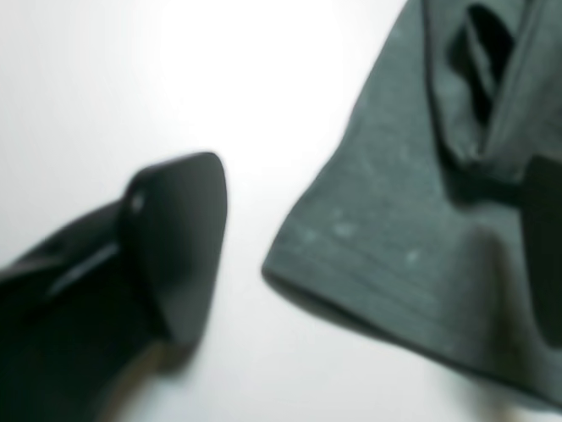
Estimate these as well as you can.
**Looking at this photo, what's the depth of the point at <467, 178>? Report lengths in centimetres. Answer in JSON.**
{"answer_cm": 12.4}

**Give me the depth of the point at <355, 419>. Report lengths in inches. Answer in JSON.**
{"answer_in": 4.5}

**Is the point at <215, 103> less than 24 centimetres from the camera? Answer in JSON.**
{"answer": true}

